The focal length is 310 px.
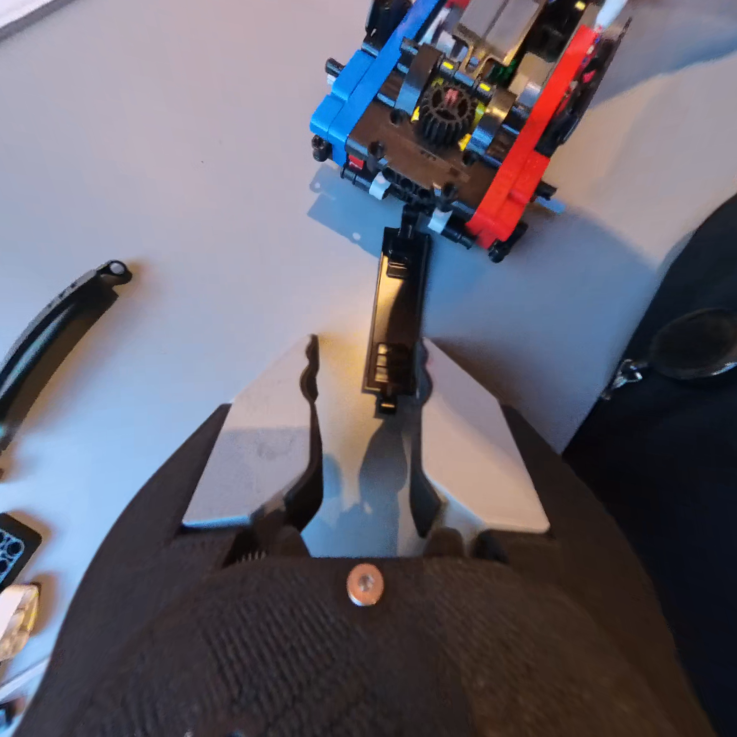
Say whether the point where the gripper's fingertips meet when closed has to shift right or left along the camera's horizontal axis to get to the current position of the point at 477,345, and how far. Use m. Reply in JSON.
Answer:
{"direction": "right", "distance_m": 0.057}

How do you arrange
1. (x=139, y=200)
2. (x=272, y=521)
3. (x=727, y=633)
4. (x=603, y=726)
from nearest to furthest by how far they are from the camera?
(x=603, y=726) < (x=272, y=521) < (x=727, y=633) < (x=139, y=200)

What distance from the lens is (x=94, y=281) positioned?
13.9 centimetres

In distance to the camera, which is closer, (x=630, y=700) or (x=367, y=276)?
(x=630, y=700)

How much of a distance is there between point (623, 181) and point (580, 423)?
5.66 inches

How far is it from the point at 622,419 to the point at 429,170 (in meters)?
0.144

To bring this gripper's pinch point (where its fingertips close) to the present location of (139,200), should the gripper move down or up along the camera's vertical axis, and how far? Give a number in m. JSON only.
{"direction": "up", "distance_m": 0.071}

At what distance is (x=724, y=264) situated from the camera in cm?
14.7

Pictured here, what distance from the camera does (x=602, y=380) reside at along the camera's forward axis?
0.535ft

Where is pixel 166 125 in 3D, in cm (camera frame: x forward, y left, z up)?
(16.3, 10.7, 12.8)

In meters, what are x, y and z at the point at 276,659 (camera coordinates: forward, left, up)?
(0.042, 0.013, -0.040)

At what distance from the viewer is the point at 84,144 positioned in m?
0.159

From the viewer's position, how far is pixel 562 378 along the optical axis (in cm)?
16.2

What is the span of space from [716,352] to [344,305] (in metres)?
0.157

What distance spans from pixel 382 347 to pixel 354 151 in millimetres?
83

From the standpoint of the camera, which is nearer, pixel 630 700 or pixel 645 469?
pixel 630 700

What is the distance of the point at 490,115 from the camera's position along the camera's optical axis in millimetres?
116

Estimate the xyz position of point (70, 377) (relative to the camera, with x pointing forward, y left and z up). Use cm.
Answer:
(14.5, 13.9, -0.4)

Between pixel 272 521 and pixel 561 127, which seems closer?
pixel 272 521

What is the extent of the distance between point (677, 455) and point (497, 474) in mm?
111

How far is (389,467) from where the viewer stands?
15.0 centimetres

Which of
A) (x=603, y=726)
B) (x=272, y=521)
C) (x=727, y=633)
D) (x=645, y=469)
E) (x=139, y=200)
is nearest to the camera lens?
(x=603, y=726)

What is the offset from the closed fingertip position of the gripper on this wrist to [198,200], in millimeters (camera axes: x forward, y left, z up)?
(8, 88, 72)

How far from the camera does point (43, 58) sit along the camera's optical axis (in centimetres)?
16.3

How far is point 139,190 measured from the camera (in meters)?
0.158

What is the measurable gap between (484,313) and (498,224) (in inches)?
2.11

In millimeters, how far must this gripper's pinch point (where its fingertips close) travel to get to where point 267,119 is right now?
133
